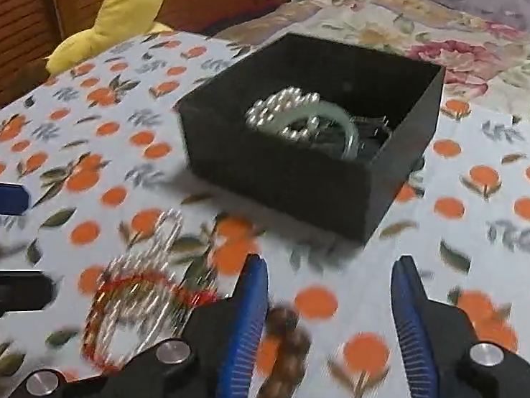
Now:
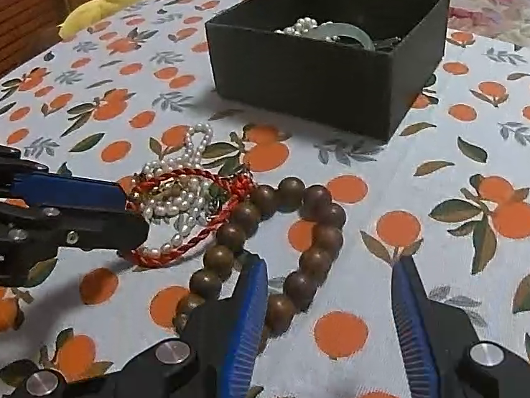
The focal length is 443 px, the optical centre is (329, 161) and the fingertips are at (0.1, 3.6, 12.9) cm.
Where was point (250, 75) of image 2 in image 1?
[224, 163]
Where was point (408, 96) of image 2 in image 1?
[392, 187]
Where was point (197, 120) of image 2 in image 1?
[169, 203]
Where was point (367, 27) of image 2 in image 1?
[353, 104]
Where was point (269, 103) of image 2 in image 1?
[244, 190]
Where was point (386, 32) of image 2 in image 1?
[373, 111]
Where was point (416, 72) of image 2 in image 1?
[403, 160]
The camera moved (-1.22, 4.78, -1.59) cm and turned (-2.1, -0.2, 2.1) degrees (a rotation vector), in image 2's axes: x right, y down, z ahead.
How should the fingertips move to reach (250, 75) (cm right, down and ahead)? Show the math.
Match in image 1: (224, 163)
Lens distortion: small
Without the rotation = (224, 163) rotated by (2.1, 0.2, -2.1) degrees = (225, 151)
Parallax in y = 151 - 75 = 76 px
Pixels from centre = 151 - 161 = -10 px
Depth = (focal length * move down - pixels from centre * move ahead) / parallax = (443 * 4.78 - (-10) * (-1.59)) / 76 = (2117.54 - 15.9) / 76 = 2101.64 / 76 = 27.7 cm
Right of the camera ~ -5.0 cm
Down from the camera ~ -5.5 cm
From the fingertips = (right, down, depth) - fingertips = (-5.0, -5.5, 27.7) - (0.1, 3.6, 12.9) = (-5.1, -9.1, 14.8) cm
Would the fingertips close on that exact spot? no
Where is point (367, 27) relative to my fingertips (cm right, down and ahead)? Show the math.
Match in image 1: (353, 104)
Lens distortion: too large to triangulate
Depth by eye ~ 34.5 cm
Right of the camera ~ 3.1 cm
Down from the camera ~ -10.8 cm
From the fingertips = (right, down, depth) - fingertips = (3.1, -10.8, 34.5) - (0.1, 3.6, 12.9) = (3.0, -14.4, 21.6) cm
Would the fingertips close on that exact spot? no
